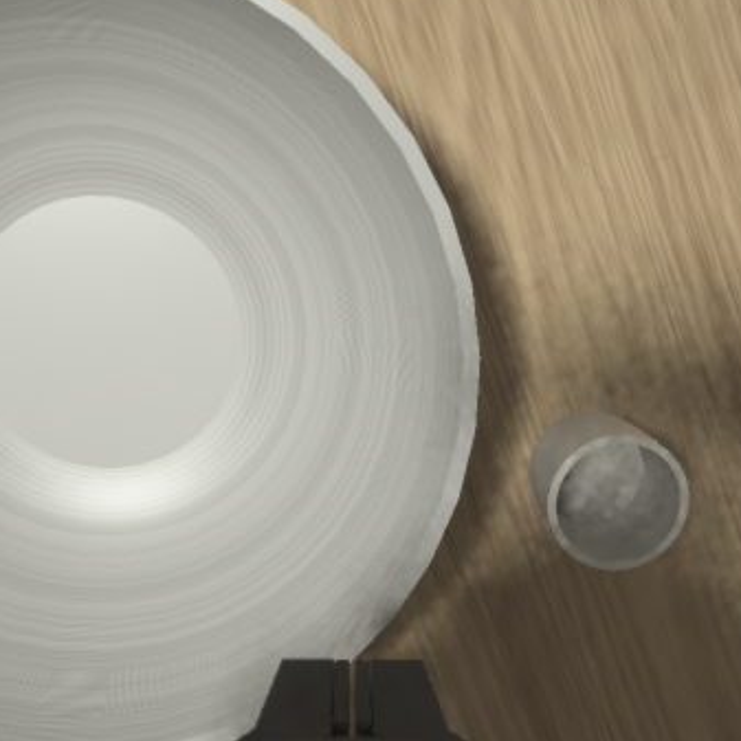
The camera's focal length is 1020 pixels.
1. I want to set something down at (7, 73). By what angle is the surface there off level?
Approximately 45 degrees.
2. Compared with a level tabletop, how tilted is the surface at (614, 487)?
Approximately 0 degrees.
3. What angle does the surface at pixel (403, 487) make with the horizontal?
Approximately 67 degrees.
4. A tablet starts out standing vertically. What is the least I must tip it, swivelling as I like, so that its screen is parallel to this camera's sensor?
Approximately 78 degrees.
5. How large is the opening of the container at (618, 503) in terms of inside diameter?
Approximately 3 centimetres.
